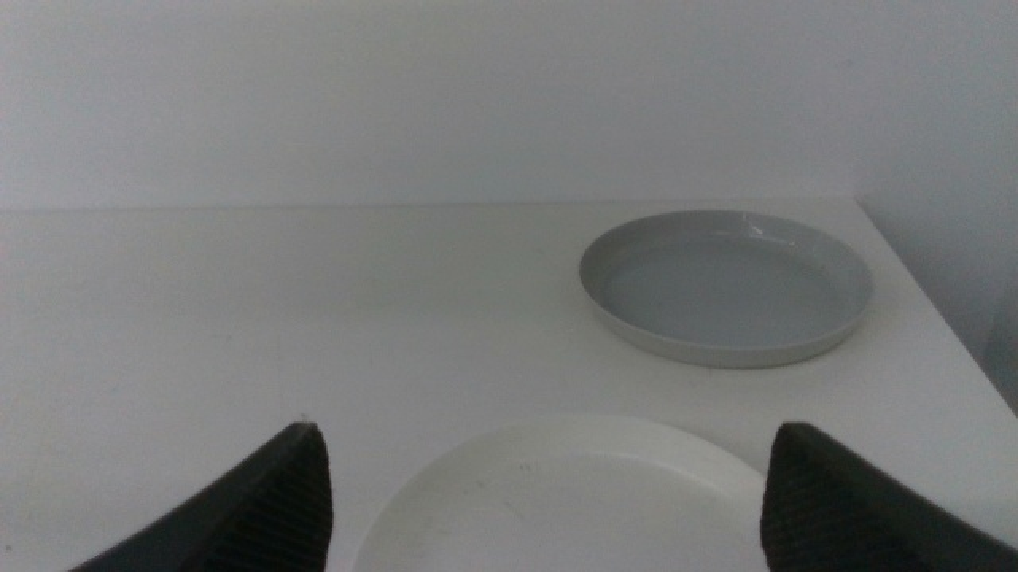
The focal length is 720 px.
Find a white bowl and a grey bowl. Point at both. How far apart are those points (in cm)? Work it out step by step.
White bowl: pixel (555, 496), depth ≈ 33.9 cm
Grey bowl: pixel (724, 286), depth ≈ 49.6 cm
Offset in the image plane ≈ 16.0 cm
Depth offset = 49.6 − 33.9 = 15.7 cm
Distance = √(offset in the image plane² + depth offset²) = √(16.0² + 15.7²) = 22.4 cm
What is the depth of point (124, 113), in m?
0.632
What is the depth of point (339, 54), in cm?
59.1
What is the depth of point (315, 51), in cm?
59.1
